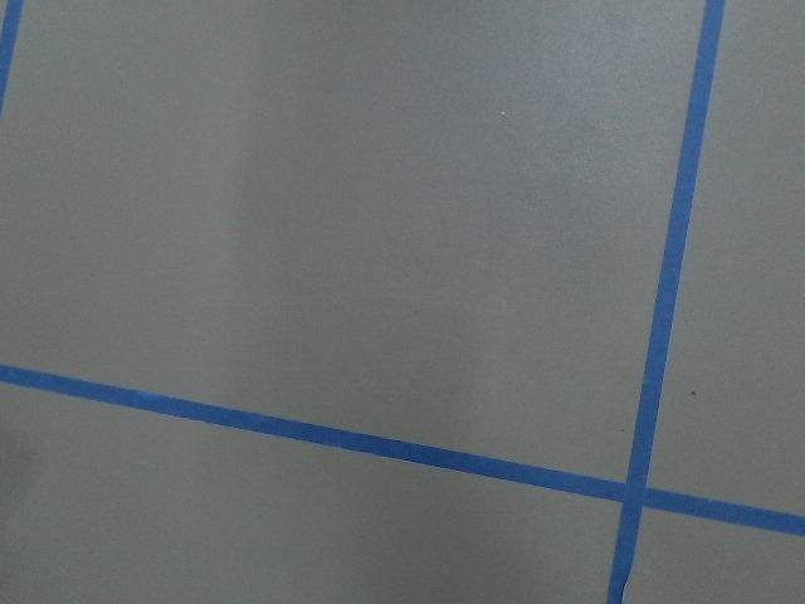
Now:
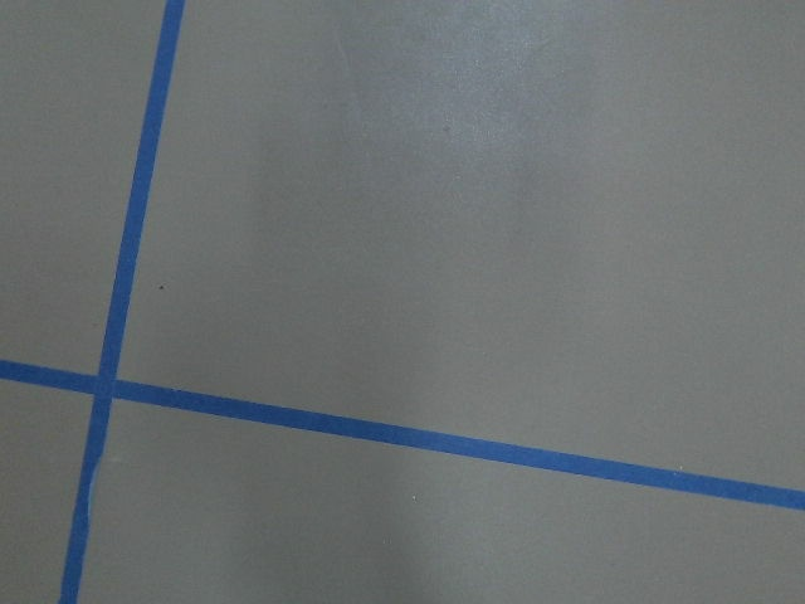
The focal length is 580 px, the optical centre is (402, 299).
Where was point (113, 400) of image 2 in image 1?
[643, 509]
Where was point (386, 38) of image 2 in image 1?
out of view
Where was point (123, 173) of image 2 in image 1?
[649, 273]
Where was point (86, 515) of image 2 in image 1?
out of view
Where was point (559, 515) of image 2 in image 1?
out of view
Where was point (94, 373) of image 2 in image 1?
[623, 480]
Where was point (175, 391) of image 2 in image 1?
[710, 502]
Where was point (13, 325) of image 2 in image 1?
[536, 429]
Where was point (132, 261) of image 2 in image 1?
[661, 364]
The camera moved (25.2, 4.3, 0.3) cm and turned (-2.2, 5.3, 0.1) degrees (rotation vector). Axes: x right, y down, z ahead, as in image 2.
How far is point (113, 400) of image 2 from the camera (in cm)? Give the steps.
Match in image 1: (643, 509)
Lens distortion: small
Without the rotation = (643, 509) rotated by (2.2, -5.3, -0.1) degrees = (580, 477)
Disparity in x = 580 − 113 = 467 px
Pixels from centre = 580 − 402 = 178 px
Depth = (focal length × move right − pixels from centre × move ahead) / disparity = (580 × 25.2 − 178 × 0.3) / 467 = (14616 − 53.4) / 467 = 14562.6 / 467 = 31.2 cm
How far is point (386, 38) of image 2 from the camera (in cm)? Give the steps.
Match in image 1: out of view, so can't triangulate
Depth by eye ≈ 31.7 cm
